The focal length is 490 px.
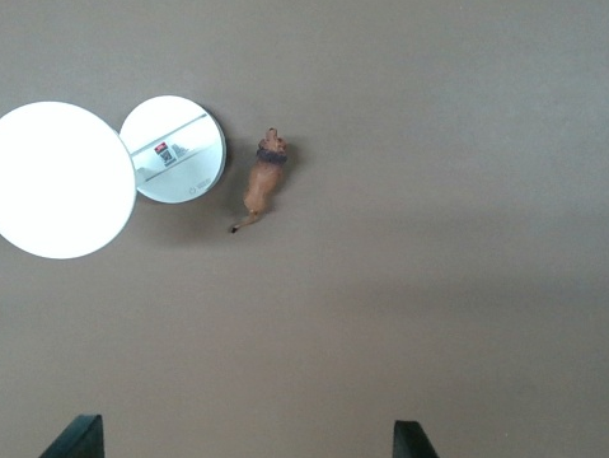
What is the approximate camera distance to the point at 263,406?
0.628m

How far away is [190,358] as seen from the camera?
0.616 m

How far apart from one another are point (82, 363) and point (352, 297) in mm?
359

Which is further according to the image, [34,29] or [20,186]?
[34,29]

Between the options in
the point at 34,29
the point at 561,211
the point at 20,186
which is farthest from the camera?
the point at 561,211

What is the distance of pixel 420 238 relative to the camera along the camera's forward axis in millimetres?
609

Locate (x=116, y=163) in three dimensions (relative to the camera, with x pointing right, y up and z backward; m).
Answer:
(-0.142, 0.049, -0.369)

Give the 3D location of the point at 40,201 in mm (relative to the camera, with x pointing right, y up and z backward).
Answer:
(-200, 21, -363)

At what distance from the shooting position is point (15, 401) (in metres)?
0.616

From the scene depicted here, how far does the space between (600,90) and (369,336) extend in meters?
0.394

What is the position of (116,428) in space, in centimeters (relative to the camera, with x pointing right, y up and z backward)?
(-25.0, -26.4, -62.5)

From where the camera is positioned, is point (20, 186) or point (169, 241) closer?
point (20, 186)

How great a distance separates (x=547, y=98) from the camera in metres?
0.594

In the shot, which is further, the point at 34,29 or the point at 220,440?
the point at 220,440

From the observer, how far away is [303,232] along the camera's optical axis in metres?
0.602

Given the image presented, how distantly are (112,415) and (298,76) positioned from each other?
489 millimetres

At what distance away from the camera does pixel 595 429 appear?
25.61 inches

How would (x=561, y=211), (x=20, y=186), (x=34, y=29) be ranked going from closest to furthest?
(x=20, y=186)
(x=34, y=29)
(x=561, y=211)

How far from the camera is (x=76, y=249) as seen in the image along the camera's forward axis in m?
0.370

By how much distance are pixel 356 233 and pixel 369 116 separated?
138 mm

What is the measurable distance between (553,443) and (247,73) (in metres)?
0.616

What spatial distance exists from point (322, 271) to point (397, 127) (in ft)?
0.630

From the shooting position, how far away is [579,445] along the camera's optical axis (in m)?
0.653
